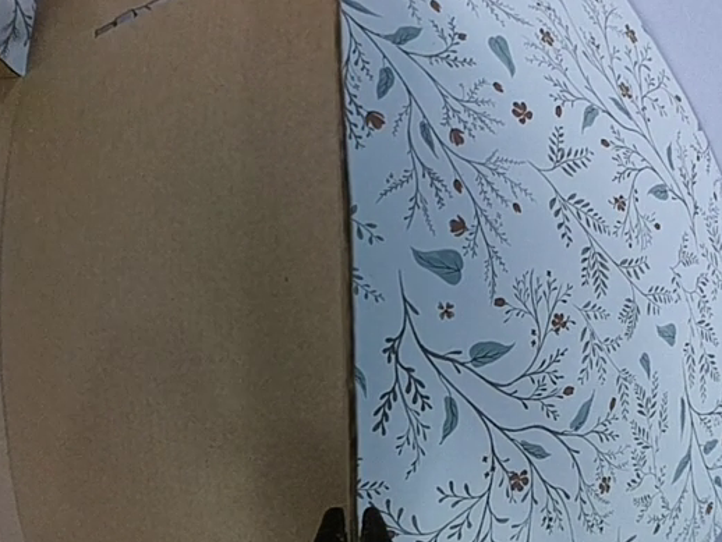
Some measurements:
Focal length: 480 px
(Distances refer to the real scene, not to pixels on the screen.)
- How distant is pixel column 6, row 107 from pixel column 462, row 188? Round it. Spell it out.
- Twenty-six centimetres
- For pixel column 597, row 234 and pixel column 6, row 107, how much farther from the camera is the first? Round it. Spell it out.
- Twelve centimetres
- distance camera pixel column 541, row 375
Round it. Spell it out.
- Twenty-nine centimetres
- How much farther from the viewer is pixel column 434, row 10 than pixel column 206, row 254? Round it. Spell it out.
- Fourteen centimetres
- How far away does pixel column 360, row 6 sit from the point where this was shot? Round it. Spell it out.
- Twenty-seven centimetres
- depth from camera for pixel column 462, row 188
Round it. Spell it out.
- Twenty-eight centimetres
